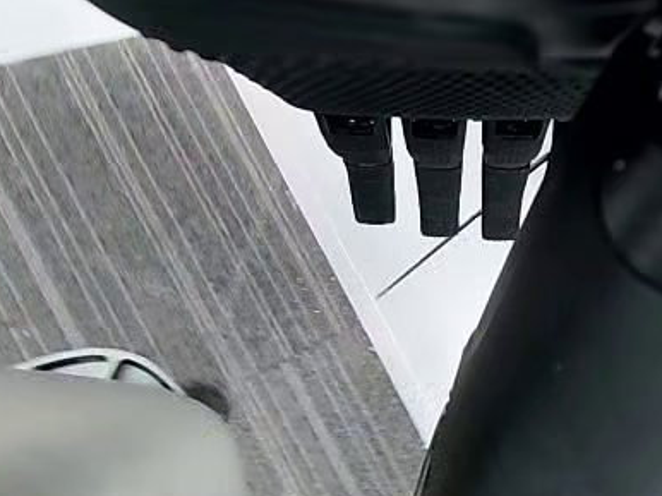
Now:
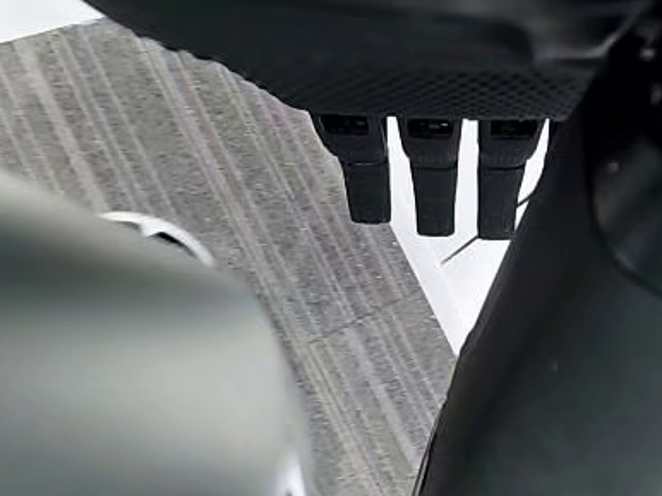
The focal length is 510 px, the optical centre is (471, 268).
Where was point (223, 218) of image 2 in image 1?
[155, 256]
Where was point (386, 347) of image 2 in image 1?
[325, 381]
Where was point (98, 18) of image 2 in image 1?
[26, 57]
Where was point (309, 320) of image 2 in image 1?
[245, 356]
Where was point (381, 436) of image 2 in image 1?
[320, 471]
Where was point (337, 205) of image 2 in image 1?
[273, 241]
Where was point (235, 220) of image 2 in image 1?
[168, 258]
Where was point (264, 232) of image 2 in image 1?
[199, 269]
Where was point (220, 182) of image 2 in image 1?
[152, 220]
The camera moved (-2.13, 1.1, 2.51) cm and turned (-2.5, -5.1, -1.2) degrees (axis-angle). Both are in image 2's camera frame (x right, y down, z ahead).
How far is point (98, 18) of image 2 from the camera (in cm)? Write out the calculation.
Same point in image 1: (26, 57)
Lens distortion: small
Without the rotation = (26, 57) rotated by (2.5, 5.1, 1.2) degrees = (98, 38)
Disparity in y = 38 - 18 = 20 px
Pixels from centre = 38 - 268 = -230 px
Depth = (focal length · move down - pixels from centre · move ahead) / disparity = (510 · 1.1 - (-230) · 2.51) / 20 = (561 - (-577.3)) / 20 = 1138.3 / 20 = 56.9 cm
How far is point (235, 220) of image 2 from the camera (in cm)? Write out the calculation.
Same point in image 1: (168, 258)
Lens distortion: small
Without the rotation = (168, 258) rotated by (2.5, 5.1, 1.2) degrees = (226, 231)
Disparity in y = 231 - 220 = 11 px
Pixels from centre = 231 - 268 = -37 px
Depth = (focal length · move down - pixels from centre · move ahead) / disparity = (510 · 1.1 - (-37) · 2.51) / 11 = (561 - (-92.87)) / 11 = 653.87 / 11 = 59.4 cm
